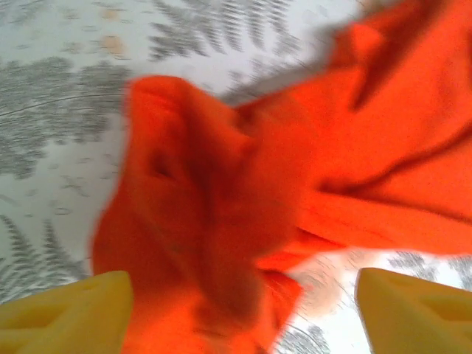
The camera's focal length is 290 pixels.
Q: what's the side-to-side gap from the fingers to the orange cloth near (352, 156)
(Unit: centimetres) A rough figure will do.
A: right: 8 cm
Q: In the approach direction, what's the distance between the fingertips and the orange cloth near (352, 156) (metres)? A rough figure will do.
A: roughly 0.12 m
